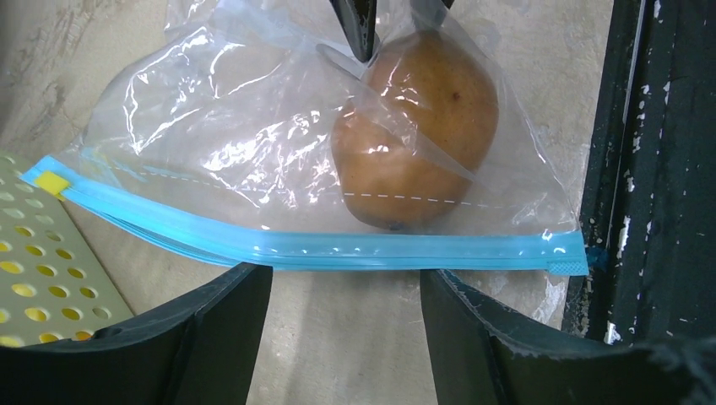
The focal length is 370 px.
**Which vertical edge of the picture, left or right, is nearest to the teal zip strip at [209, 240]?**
left

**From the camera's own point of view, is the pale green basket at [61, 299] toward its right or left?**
left

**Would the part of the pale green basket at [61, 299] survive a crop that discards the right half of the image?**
yes

